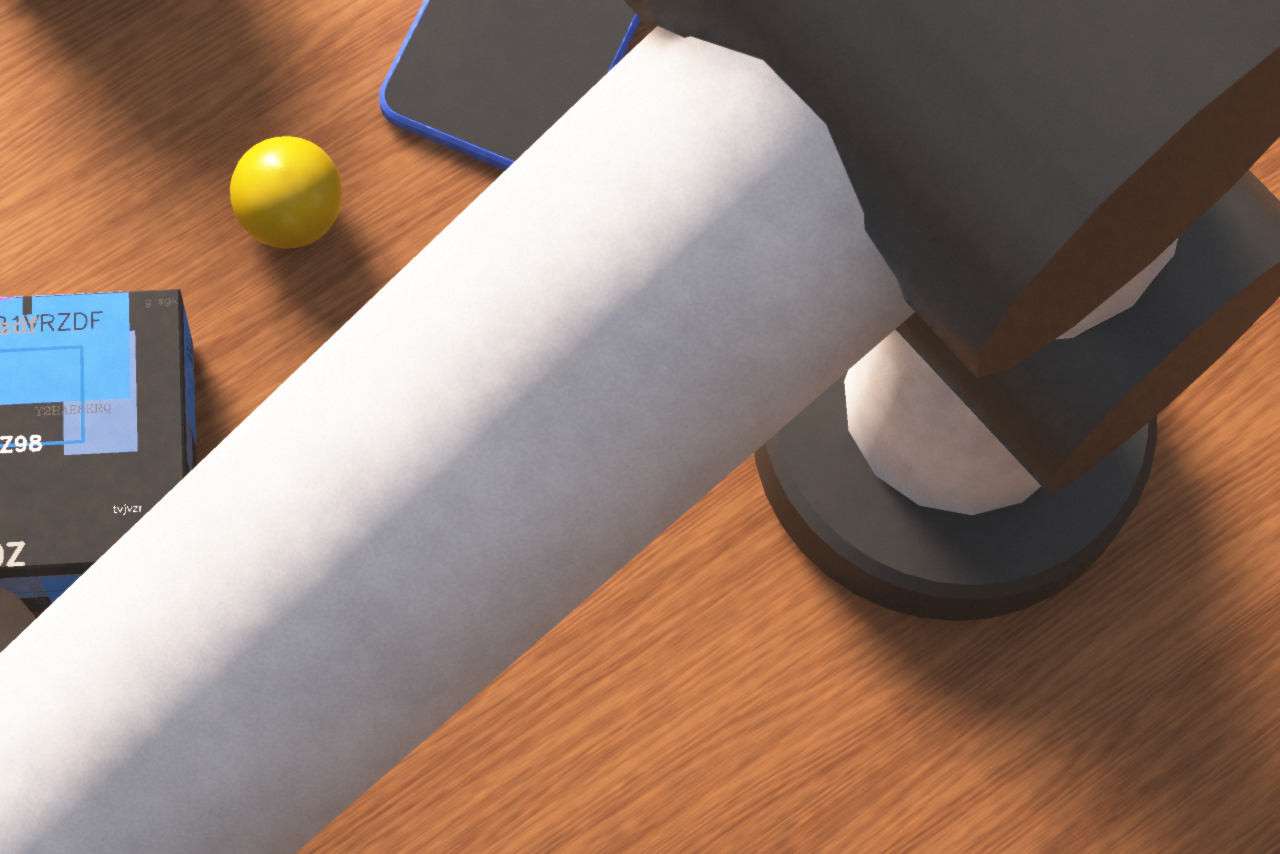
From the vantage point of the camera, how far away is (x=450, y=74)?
1037mm

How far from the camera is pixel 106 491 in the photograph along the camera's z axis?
0.928m

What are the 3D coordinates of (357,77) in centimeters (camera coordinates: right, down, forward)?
(-10.5, -12.9, 104.4)

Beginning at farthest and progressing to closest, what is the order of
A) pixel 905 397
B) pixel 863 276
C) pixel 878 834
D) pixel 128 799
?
1. pixel 878 834
2. pixel 905 397
3. pixel 128 799
4. pixel 863 276

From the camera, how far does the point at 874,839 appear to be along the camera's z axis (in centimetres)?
96.0

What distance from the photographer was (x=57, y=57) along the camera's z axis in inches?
40.88

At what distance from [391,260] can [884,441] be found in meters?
0.200

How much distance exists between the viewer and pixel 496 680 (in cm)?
97.0

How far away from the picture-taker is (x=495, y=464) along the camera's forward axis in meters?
0.584

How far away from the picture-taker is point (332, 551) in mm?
596

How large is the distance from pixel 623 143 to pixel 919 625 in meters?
0.445

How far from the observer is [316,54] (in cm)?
104.6

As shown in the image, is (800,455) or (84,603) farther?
(800,455)

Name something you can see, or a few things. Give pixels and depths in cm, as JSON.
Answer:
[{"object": "ball", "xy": [286, 192], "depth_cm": 98.5}]

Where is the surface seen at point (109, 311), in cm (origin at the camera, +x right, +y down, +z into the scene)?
(-17.9, -3.9, 95.0)

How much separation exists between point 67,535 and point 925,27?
1.557 ft

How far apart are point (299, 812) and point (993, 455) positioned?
344mm

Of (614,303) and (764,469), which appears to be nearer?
(614,303)
